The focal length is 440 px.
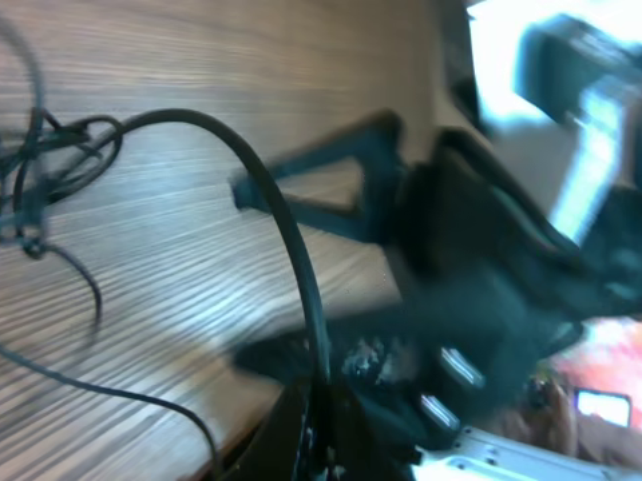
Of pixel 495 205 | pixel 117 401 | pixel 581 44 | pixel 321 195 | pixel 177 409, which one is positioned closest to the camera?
pixel 581 44

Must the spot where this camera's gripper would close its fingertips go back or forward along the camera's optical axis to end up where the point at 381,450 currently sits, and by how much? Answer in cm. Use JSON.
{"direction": "back", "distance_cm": 3.4}

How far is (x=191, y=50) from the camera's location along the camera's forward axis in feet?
1.19

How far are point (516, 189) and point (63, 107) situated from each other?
27.7 centimetres

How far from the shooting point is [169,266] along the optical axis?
35.9 centimetres

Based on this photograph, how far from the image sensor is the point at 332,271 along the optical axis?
58.1 centimetres

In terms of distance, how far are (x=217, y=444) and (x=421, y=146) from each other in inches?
24.40

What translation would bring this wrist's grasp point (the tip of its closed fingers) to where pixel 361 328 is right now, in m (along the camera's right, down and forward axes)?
(0.012, -0.010, 0.024)

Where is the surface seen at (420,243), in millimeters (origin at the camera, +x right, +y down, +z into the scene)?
(41, 1, 180)

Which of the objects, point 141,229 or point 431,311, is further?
point 141,229

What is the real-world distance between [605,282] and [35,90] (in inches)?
12.48

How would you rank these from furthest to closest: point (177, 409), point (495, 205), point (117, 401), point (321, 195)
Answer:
point (321, 195), point (177, 409), point (117, 401), point (495, 205)

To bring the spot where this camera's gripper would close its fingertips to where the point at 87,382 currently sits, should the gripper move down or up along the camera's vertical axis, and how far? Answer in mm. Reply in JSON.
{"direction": "down", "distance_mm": 67}

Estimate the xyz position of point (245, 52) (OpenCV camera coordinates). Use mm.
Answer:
(-72, -179, 414)

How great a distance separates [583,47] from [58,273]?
1.003 feet

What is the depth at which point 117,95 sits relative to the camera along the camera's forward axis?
12.18 inches

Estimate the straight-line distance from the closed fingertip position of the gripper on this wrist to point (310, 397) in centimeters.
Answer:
1.3

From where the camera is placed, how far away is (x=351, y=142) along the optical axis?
0.18 m

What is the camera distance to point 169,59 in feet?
1.13

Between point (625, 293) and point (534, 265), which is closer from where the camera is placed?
point (534, 265)

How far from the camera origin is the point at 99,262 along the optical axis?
0.31m

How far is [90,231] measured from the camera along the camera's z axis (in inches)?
11.84

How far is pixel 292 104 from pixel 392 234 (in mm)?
320

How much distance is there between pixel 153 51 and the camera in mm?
331

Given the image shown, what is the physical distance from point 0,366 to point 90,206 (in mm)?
113

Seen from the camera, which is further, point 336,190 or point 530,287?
point 336,190

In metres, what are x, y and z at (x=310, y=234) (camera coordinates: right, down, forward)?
(-0.012, -0.007, 0.530)
